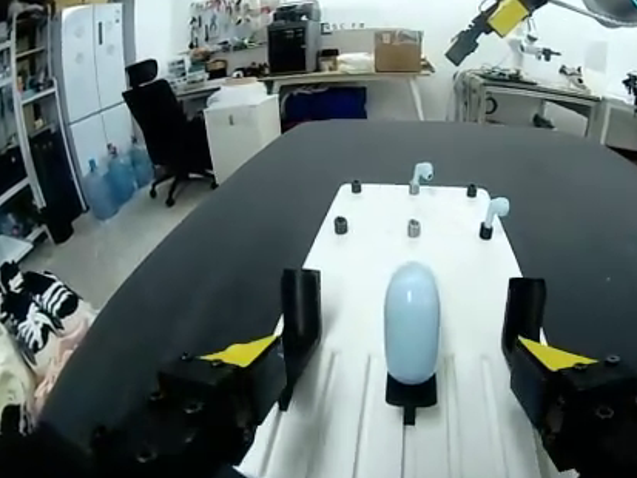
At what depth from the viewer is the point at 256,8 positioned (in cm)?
265.7

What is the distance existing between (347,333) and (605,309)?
182 mm

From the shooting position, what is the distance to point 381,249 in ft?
0.811

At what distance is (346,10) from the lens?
2485mm

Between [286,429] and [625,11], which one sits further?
[625,11]

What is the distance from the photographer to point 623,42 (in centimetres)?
163.7

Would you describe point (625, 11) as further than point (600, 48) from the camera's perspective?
No

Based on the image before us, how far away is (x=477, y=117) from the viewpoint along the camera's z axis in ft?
6.773

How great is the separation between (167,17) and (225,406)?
419.3cm

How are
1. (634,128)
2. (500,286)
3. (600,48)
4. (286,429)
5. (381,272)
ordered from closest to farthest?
(286,429)
(500,286)
(381,272)
(600,48)
(634,128)

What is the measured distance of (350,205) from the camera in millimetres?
313

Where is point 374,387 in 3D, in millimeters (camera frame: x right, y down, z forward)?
(24, 74, 148)

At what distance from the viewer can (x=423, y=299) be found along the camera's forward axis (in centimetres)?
11.9

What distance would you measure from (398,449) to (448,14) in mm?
3180

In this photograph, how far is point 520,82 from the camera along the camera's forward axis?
174.5 centimetres

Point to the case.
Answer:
[414,296]

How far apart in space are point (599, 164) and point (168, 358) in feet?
2.073

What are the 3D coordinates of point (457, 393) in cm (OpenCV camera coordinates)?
(6.3, 7.7, 13.5)
